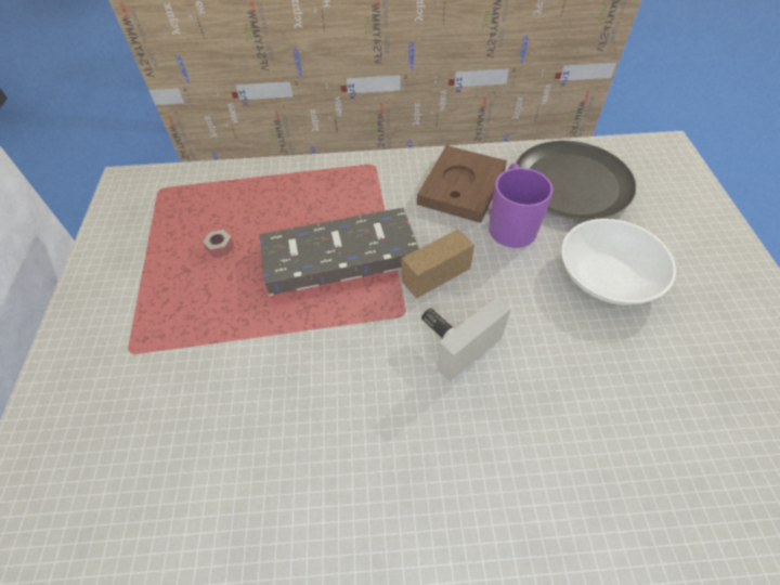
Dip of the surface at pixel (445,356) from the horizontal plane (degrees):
89
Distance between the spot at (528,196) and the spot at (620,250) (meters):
0.139
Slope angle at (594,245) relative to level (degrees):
31
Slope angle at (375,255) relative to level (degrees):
2
